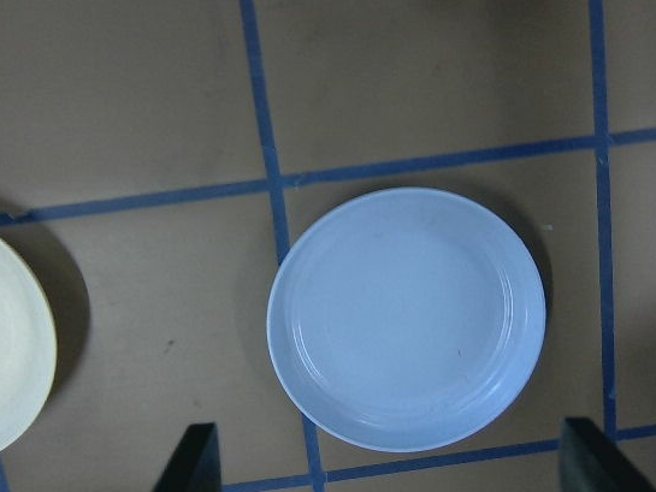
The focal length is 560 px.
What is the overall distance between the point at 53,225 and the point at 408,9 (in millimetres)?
295

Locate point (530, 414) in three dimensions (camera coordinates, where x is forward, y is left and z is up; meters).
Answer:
(0.442, -0.160, -0.133)

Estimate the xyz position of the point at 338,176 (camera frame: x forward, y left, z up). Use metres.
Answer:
(0.404, -0.008, 0.051)

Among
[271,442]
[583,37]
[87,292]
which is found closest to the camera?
[583,37]

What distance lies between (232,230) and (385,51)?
16.8 cm

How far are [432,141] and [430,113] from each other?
0.020 m

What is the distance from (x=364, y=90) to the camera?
0.391 m

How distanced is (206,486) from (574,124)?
362 mm

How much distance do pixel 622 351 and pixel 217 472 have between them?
0.384 m

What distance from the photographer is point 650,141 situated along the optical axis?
0.398 metres

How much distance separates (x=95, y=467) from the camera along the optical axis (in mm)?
449

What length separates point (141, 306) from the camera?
422mm

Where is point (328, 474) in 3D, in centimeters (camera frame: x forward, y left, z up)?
(45.3, 0.0, -18.3)

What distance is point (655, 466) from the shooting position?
0.454 metres

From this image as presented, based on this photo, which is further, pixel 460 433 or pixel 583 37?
pixel 460 433

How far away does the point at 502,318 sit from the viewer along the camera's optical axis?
1.383 ft

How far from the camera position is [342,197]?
40.7 centimetres

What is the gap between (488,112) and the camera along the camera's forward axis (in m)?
0.394

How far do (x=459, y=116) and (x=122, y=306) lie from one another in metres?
0.283

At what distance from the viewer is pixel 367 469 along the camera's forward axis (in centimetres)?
45.2

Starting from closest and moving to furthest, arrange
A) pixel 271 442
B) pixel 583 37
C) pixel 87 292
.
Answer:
pixel 583 37
pixel 87 292
pixel 271 442

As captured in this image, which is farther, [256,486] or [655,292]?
[256,486]
